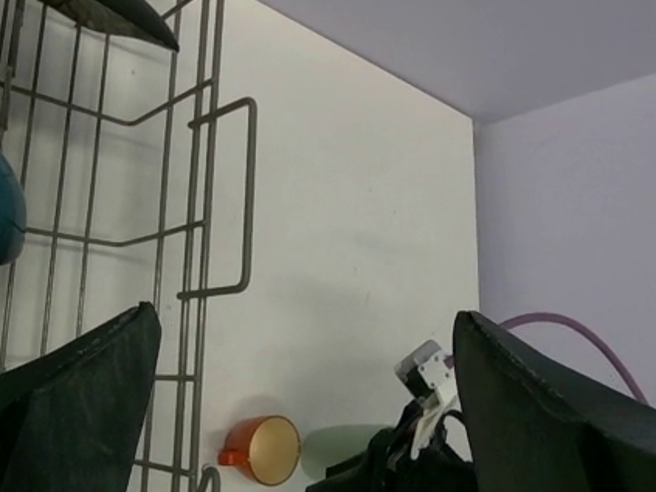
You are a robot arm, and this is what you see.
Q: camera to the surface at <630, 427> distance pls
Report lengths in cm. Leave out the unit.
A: 7.7
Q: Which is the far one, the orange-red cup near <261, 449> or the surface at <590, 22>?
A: surface at <590, 22>
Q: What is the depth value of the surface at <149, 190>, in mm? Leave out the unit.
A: 577
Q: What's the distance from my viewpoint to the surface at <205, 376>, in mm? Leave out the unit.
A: 593
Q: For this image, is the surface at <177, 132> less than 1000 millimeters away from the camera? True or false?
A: true
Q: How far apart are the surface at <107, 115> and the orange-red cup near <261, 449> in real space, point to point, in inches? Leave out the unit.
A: 13.4
